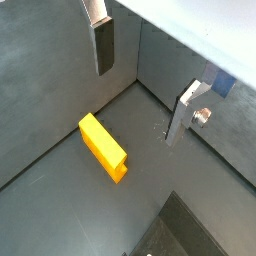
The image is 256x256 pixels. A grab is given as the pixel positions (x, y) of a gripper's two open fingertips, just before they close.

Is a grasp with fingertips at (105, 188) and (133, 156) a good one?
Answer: No

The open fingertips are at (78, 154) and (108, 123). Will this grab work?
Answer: Yes

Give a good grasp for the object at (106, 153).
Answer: [[88, 167], [117, 135]]

